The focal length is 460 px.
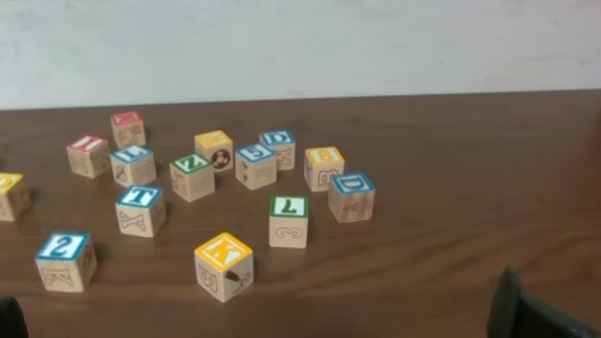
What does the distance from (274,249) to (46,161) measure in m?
0.278

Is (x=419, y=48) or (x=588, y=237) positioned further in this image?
(x=419, y=48)

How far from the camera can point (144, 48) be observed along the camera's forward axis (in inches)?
22.14

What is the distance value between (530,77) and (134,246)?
582 millimetres

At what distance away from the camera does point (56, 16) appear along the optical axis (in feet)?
1.722

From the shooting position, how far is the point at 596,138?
0.560 meters

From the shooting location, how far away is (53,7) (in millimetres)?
520

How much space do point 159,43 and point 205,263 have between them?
35.6 cm

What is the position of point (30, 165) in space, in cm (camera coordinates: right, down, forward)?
(-28.2, -0.4, 45.4)

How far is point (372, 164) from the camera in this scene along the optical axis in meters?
0.488

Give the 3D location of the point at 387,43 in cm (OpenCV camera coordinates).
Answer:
(11.1, -16.3, 61.4)

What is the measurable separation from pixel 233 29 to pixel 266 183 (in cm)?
23.4

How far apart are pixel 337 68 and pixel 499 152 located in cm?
22.5

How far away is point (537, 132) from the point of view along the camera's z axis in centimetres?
56.6

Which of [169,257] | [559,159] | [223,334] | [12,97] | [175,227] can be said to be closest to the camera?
[223,334]

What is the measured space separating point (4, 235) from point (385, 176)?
0.350 metres

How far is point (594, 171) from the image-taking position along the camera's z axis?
49.5 centimetres

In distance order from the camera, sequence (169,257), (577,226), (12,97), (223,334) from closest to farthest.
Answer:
(223,334)
(169,257)
(577,226)
(12,97)

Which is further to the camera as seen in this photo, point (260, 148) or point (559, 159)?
point (559, 159)

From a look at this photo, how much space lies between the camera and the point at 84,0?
52.2 centimetres

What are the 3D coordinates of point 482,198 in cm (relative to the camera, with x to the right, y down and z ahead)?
(16.6, 2.7, 44.3)

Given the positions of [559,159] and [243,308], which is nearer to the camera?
[243,308]

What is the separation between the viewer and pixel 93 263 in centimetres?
32.5
